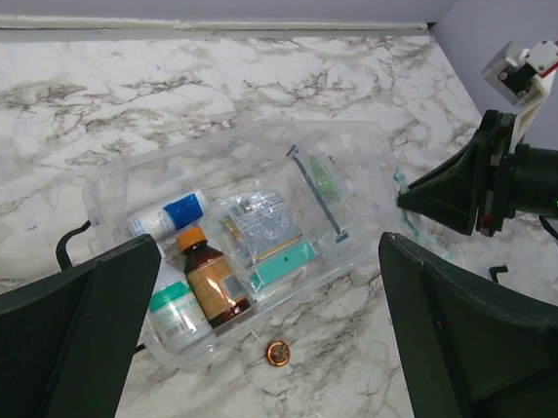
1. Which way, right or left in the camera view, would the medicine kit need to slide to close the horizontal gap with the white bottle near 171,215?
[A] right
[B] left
[B] left
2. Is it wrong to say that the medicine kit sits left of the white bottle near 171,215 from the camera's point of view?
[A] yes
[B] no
[A] yes
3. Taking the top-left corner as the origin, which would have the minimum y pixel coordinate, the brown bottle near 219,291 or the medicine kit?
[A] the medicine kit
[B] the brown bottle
[A] the medicine kit
